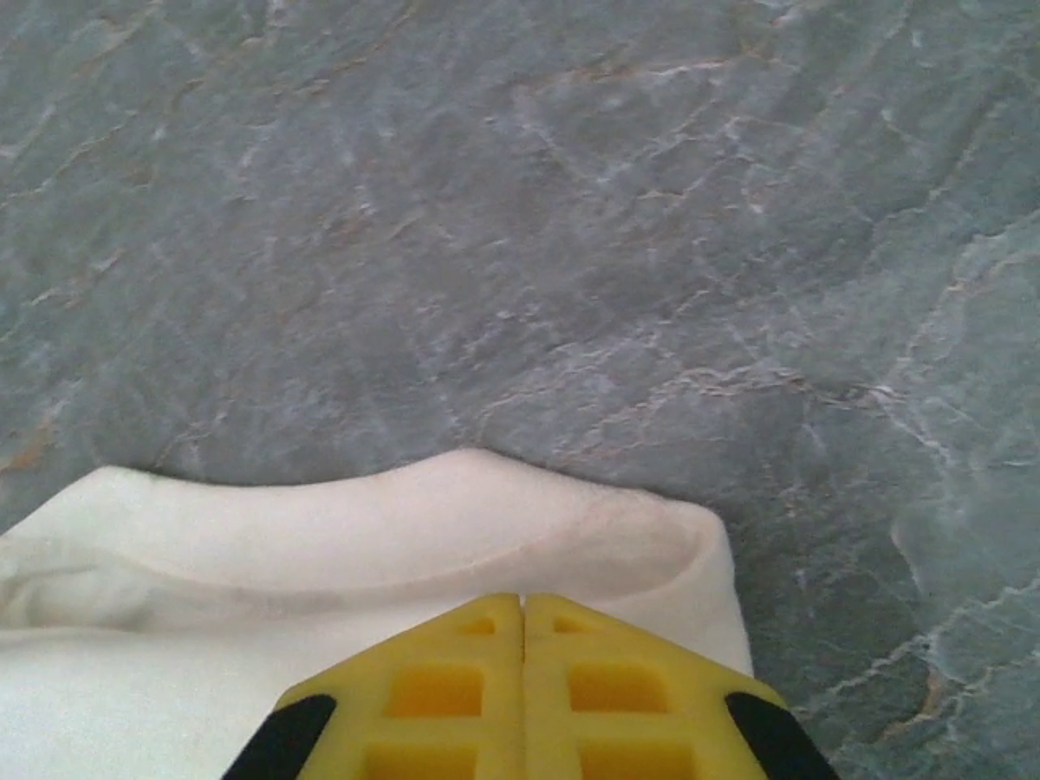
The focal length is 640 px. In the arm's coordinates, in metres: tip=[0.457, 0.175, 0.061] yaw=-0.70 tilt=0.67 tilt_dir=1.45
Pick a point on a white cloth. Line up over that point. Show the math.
White cloth: at (168, 602)
Spot straight below the gripper: (602, 576)
Error right in the image ≈ -0.117 m
Error up in the image ≈ -0.015 m
Image right, in the arm's axes = (cos(yaw), sin(yaw)) = (cos(-0.70), sin(-0.70)) = (0.765, -0.644)
Image up, in the arm's axes = (-sin(yaw), cos(yaw)) = (0.644, 0.765)
Move = error right × image right + error up × image up = -0.117 × (0.765, -0.644) + (-0.015) × (0.644, 0.765) = (-0.099, 0.064) m
New position = tip + move = (0.457, 0.175) + (-0.099, 0.064) = (0.358, 0.239) m
Distance to move = √((-0.099)² + 0.064²) = 0.118 m
Lined up to begin with (within 0.02 m)? 0.118 ≥ 0.02, so no
